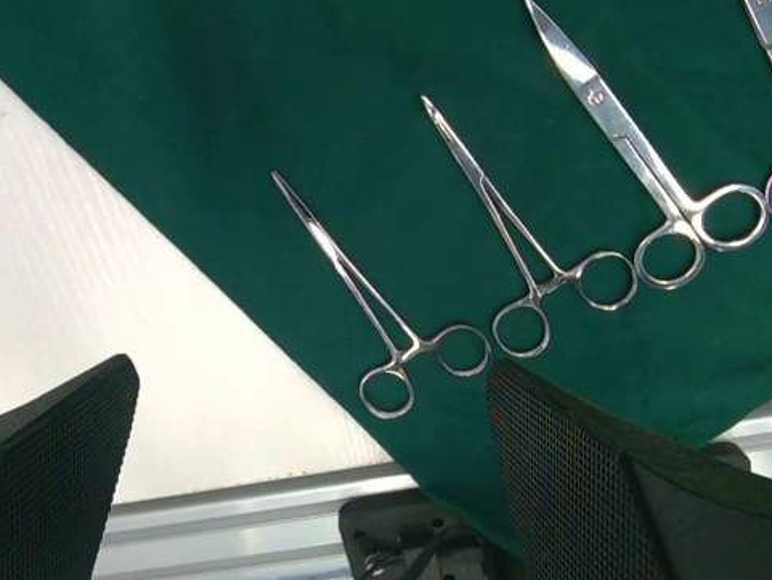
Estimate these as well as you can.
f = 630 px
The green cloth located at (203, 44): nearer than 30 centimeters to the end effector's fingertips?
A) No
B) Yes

B

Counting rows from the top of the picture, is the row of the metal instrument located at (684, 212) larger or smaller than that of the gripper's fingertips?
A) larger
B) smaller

B

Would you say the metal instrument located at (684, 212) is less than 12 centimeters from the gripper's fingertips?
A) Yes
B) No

B

